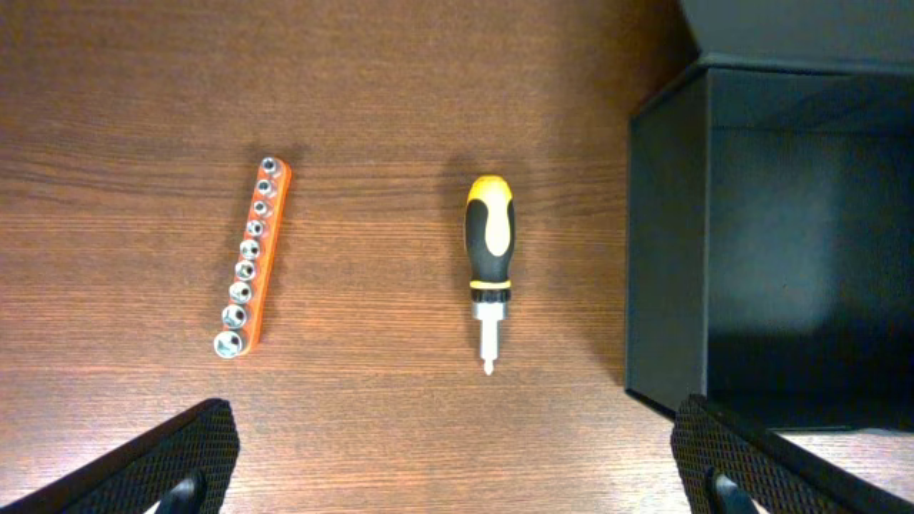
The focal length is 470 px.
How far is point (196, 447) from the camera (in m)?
0.081
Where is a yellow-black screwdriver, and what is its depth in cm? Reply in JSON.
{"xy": [487, 222], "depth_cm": 26.8}
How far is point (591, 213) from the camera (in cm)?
30.3
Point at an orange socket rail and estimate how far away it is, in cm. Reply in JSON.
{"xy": [236, 340], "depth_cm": 27.0}
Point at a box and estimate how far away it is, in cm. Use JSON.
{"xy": [769, 323], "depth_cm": 30.5}
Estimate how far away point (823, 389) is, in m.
0.305
